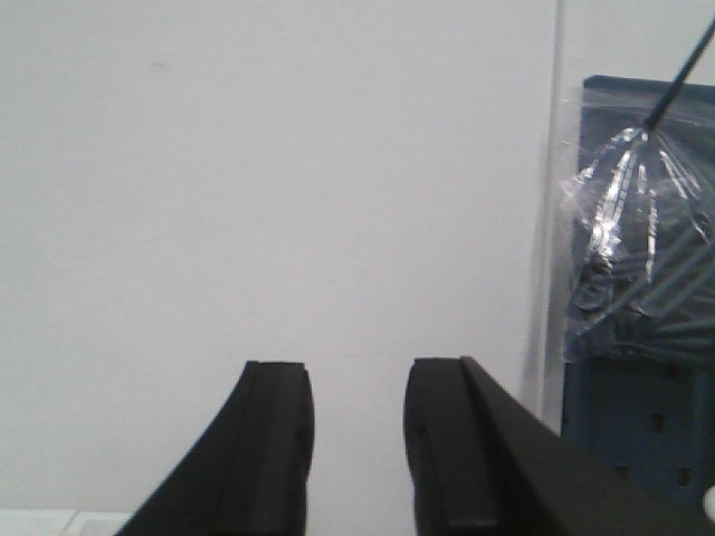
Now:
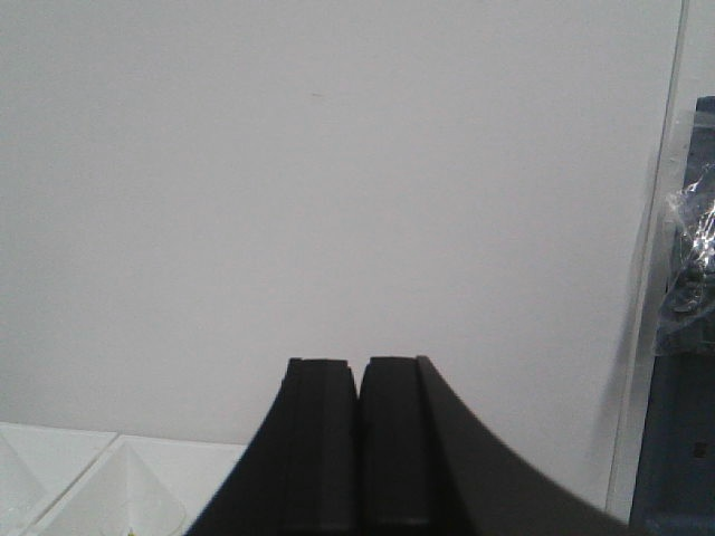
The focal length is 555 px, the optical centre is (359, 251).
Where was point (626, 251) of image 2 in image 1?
[524, 249]
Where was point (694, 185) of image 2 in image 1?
[588, 170]
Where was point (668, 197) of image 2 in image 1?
[563, 183]
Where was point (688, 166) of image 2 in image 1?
[581, 149]
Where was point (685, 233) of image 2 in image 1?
[584, 221]
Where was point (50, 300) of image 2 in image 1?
out of view
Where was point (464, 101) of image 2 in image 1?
[335, 81]
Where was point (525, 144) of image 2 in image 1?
[407, 131]
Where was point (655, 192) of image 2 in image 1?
[549, 181]
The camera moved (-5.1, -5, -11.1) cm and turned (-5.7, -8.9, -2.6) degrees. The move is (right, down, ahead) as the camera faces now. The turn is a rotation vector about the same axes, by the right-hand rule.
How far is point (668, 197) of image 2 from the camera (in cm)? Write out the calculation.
Match in image 1: (563, 183)
Lens distortion: small
With the camera's turn undone = (563, 183) rotated by (5.7, 8.9, 2.6) degrees = (677, 131)
Parallax in y = 131 - 197 = -66 px
Pixels from centre = 131 - 251 = -120 px
Depth = (focal length × move down - pixels from centre × move ahead) / parallax = (555 × (-5) - (-120) × (-11.1)) / (-66) = (-2775 - 1332) / (-66) = -4107 / (-66) = 62.2 cm
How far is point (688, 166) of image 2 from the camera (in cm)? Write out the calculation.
Match in image 1: (581, 149)
Lens distortion: small
With the camera's turn undone = (581, 149) rotated by (5.7, 8.9, 2.6) degrees = (702, 93)
Parallax in y = 93 - 166 = -73 px
Pixels from centre = 93 - 251 = -158 px
Depth = (focal length × move down - pixels from centre × move ahead) / parallax = (555 × (-5) - (-158) × (-11.1)) / (-73) = (-2775 - 1753.8) / (-73) = -4528.8 / (-73) = 62.0 cm
